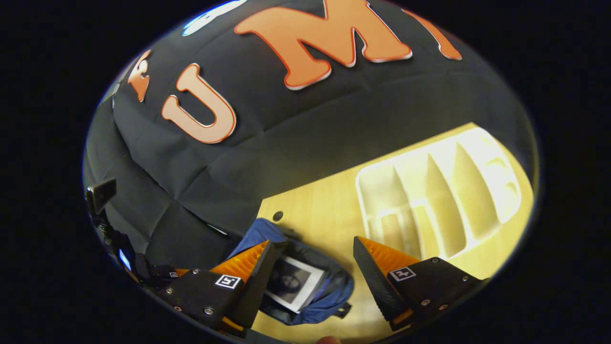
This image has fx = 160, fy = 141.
From where this photo was taken, how far away is the spot at pixel (258,164) (centimetres)? Use a full sentence.
The distance from the camera to the spot at pixel (258,164) is 52.0 cm.
Give me the depth of the book at pixel (294,282). I need it in centimetres. Use a full sentence.
From where the picture was taken, the book at pixel (294,282) is about 29.6 cm away.
Estimate the distance between the camera and the spot at pixel (323,112). I need it in centimetres. Use a full sentence.
From where the picture was taken, the spot at pixel (323,112) is about 35.6 cm away.
The wooden desk at pixel (329,209) vs the spot at pixel (249,283): is the first one farther from the camera?
yes
In this picture, how far from the camera is the spot at pixel (297,123) (centimetres)? Use a full sentence.
The spot at pixel (297,123) is at a depth of 38.9 cm.
does the spot at pixel (329,270) sit closer to the lens than the spot at pixel (373,272) does
no
Measure how far the spot at pixel (323,112) and the spot at pixel (297,123) are from each other. I need it in centimetres. Use a full sentence.
The distance of the spot at pixel (323,112) from the spot at pixel (297,123) is about 8.0 cm.
